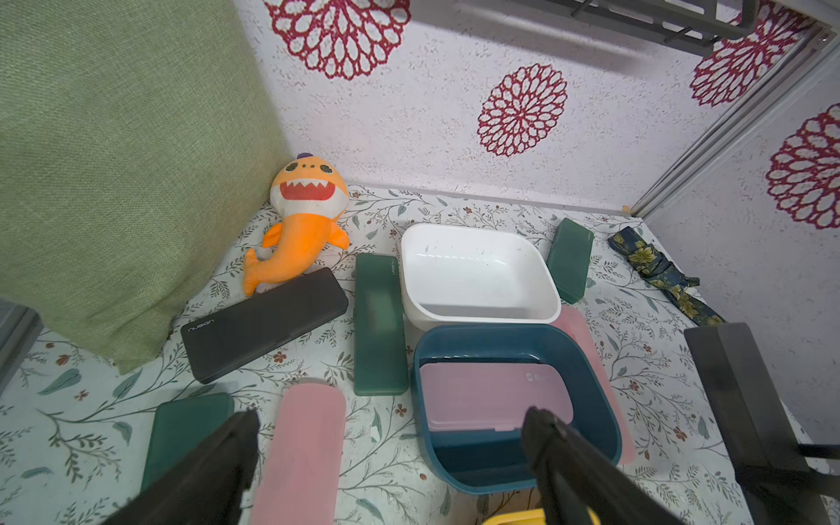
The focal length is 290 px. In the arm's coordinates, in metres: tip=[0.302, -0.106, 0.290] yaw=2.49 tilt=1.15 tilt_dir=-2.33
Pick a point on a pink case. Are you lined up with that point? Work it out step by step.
Pink case: at (295, 495)
Going straight down, the gripper lands at: (340, 484)
Error right in the image ≈ -0.043 m
Error up in the image ≈ -0.009 m
Image right, in the arm's axes = (cos(yaw), sin(yaw)) = (cos(2.49), sin(2.49)) = (-0.795, 0.606)
Image up, in the arm's axes = (-sin(yaw), cos(yaw)) = (-0.606, -0.795)
Move = error right × image right + error up × image up = -0.043 × (-0.795, 0.606) + (-0.009) × (-0.606, -0.795) = (0.040, -0.019) m
Target = tip + move = (0.302, -0.106) + (0.040, -0.019) = (0.342, -0.125) m
Length of the move = √(0.040² + (-0.019)²) = 0.044 m
Lined up (within 0.02 m)? 0.044 ≥ 0.02, so no
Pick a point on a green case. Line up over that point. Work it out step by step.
Green case: at (380, 378)
Going straight down, the gripper lands at: (340, 484)
Error right in the image ≈ 0.036 m
Error up in the image ≈ 0.099 m
Image right, in the arm's axes = (cos(yaw), sin(yaw)) = (cos(2.49), sin(2.49)) = (-0.795, 0.606)
Image up, in the arm's axes = (-sin(yaw), cos(yaw)) = (-0.606, -0.795)
Move = error right × image right + error up × image up = 0.036 × (-0.795, 0.606) + 0.099 × (-0.606, -0.795) = (-0.089, -0.057) m
Target = tip + move = (0.302, -0.106) + (-0.089, -0.057) = (0.213, -0.163) m
Length of the move = √((-0.089)² + (-0.057)²) = 0.106 m
Lined up already (within 0.02 m)? 0.106 ≥ 0.02, so no
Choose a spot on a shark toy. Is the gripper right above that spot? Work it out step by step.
Shark toy: at (310, 197)
Going straight down, the gripper lands at: (340, 484)
Error right in the image ≈ -0.084 m
Error up in the image ≈ 0.312 m
Image right, in the arm's axes = (cos(yaw), sin(yaw)) = (cos(2.49), sin(2.49)) = (-0.795, 0.606)
Image up, in the arm's axes = (-sin(yaw), cos(yaw)) = (-0.606, -0.795)
Move = error right × image right + error up × image up = -0.084 × (-0.795, 0.606) + 0.312 × (-0.606, -0.795) = (-0.122, -0.299) m
Target = tip + move = (0.302, -0.106) + (-0.122, -0.299) = (0.180, -0.405) m
Length of the move = √((-0.122)² + (-0.299)²) = 0.323 m
Lined up (within 0.02 m)? 0.323 ≥ 0.02, so no
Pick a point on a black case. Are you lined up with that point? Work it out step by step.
Black case: at (237, 334)
Going straight down, the gripper lands at: (340, 484)
Error right in the image ≈ -0.140 m
Error up in the image ≈ 0.137 m
Image right, in the arm's axes = (cos(yaw), sin(yaw)) = (cos(2.49), sin(2.49)) = (-0.795, 0.606)
Image up, in the arm's axes = (-sin(yaw), cos(yaw)) = (-0.606, -0.795)
Move = error right × image right + error up × image up = -0.140 × (-0.795, 0.606) + 0.137 × (-0.606, -0.795) = (0.028, -0.194) m
Target = tip + move = (0.302, -0.106) + (0.028, -0.194) = (0.330, -0.300) m
Length of the move = √(0.028² + (-0.194)²) = 0.196 m
Lined up (within 0.02 m)? 0.196 ≥ 0.02, so no
